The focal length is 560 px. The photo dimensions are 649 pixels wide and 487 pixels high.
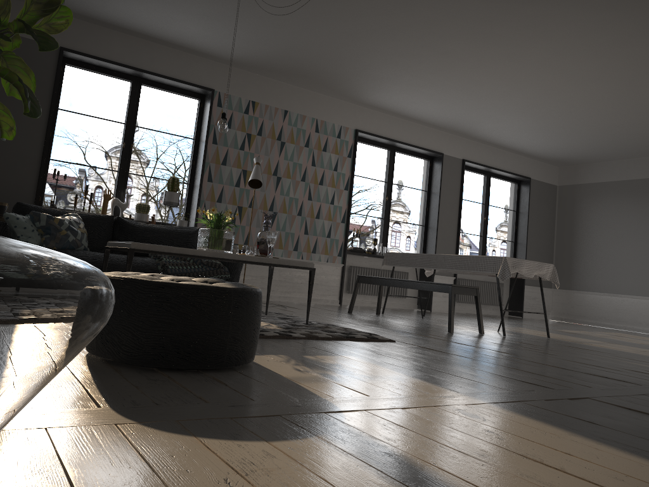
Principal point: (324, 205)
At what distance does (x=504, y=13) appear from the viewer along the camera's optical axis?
206 inches

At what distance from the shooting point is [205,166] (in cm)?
711

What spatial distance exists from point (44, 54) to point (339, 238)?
4.42 m

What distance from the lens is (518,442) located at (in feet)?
5.36

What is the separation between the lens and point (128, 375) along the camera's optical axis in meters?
2.02

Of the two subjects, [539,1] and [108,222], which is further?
[108,222]

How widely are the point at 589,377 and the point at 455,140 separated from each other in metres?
6.78

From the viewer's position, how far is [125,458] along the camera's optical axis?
46.4 inches

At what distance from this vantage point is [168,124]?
1511 inches

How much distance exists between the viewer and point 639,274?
9533mm

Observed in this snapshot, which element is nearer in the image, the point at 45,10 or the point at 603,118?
the point at 45,10

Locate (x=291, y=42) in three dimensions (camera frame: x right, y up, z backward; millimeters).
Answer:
(-372, 1856, -6389)

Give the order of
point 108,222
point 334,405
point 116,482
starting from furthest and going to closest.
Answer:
point 108,222 > point 334,405 > point 116,482

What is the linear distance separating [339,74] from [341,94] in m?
0.78

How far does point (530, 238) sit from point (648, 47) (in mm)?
5441

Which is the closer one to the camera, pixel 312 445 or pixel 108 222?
pixel 312 445

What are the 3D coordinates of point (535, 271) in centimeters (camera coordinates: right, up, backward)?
(222, -70, -589)

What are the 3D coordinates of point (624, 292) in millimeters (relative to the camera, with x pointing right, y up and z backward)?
(5190, -1512, -9697)

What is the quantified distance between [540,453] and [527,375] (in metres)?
1.55

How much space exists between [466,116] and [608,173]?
142 inches

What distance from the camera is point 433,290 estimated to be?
558 cm

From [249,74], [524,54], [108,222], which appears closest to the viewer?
[108,222]

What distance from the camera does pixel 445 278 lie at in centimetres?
930
